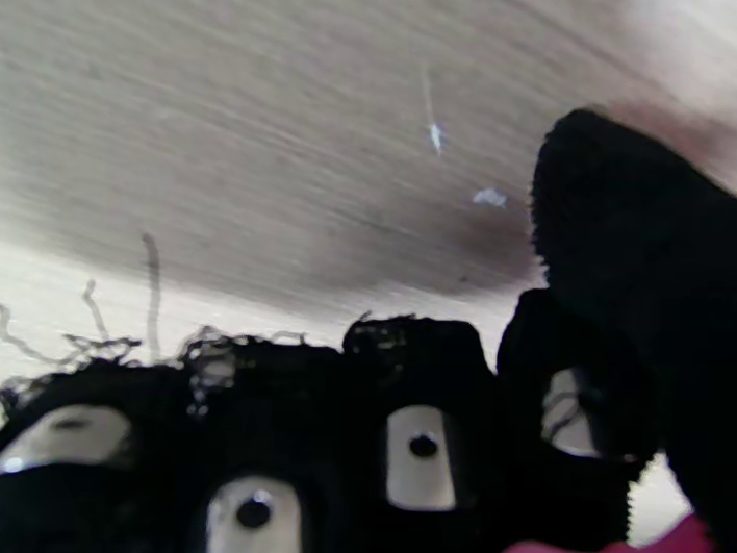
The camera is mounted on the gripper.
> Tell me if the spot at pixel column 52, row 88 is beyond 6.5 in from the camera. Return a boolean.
False
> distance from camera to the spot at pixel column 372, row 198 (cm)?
10.1
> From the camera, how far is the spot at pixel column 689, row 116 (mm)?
86
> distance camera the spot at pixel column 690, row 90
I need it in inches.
3.3
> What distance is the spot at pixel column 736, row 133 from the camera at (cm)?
8.9
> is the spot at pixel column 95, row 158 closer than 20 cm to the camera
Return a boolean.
True
